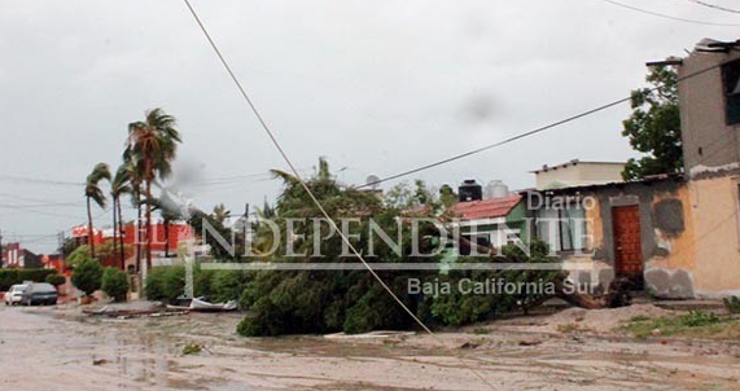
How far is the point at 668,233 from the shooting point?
19081mm

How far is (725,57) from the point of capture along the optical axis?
18152mm

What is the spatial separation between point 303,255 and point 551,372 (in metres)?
10.6

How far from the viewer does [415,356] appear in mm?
14972

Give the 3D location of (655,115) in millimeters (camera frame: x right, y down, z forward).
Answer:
(11236, -3127, 30707)

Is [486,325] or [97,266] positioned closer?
[486,325]

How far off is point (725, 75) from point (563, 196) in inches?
214

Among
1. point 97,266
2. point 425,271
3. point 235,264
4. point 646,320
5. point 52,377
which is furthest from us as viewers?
point 97,266

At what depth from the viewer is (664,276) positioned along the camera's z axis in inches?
753

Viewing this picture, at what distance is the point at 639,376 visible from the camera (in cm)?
1102

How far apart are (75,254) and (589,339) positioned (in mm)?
52000

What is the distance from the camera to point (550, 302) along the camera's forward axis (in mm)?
20905

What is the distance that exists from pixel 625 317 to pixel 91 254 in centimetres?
4486

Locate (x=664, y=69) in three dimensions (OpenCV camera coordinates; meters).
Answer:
(11.56, -4.95, 30.69)

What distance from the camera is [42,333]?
26119mm

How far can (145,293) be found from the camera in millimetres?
44040

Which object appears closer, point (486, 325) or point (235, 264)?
point (486, 325)

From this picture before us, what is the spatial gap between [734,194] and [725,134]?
57.0 inches

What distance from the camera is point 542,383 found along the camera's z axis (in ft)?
35.6

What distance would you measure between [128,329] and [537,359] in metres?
18.1

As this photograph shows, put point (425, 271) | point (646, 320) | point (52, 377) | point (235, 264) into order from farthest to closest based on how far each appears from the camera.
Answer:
point (235, 264) > point (425, 271) > point (646, 320) > point (52, 377)

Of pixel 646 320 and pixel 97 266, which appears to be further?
pixel 97 266

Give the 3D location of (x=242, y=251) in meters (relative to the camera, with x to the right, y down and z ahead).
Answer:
(-6.40, 2.85, 38.31)
